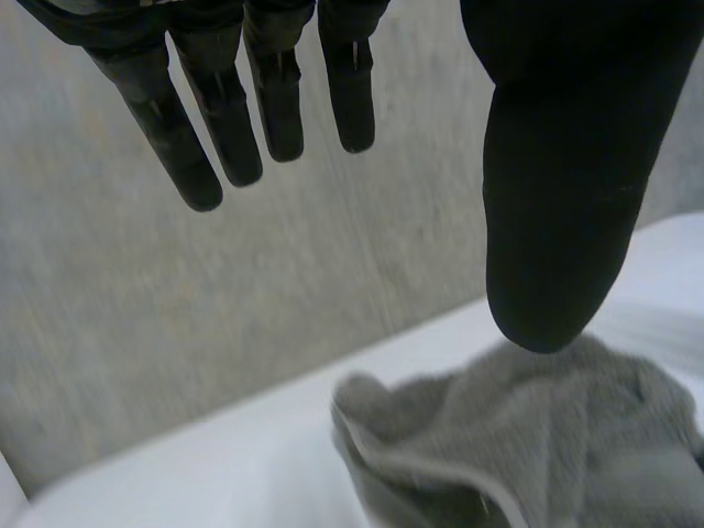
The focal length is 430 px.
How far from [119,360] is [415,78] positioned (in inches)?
23.98

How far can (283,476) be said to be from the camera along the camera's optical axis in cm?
49.7

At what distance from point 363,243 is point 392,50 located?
0.301 m

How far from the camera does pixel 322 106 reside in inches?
25.28

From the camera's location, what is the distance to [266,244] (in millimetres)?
643

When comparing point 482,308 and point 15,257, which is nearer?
point 15,257

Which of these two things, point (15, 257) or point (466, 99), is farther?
point (466, 99)

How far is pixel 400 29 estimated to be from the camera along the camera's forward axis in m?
0.660

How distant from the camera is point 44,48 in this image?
537 millimetres

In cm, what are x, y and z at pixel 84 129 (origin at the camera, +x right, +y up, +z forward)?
(-35.1, 18.1, 55.9)

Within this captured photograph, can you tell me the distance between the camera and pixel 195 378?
0.636 metres

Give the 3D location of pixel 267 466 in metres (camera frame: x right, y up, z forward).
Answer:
(-0.103, -0.240, 0.517)

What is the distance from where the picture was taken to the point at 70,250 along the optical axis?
0.572 m

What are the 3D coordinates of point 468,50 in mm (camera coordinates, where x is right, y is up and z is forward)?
(187, 354, 696)

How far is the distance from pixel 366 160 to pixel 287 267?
0.679 ft

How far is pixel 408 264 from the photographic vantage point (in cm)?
71.2

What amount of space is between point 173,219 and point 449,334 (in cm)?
44.4

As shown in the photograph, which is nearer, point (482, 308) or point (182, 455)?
point (182, 455)

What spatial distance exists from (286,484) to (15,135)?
1.781 feet

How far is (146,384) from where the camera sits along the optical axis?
0.618 m

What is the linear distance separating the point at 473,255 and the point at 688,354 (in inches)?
12.88
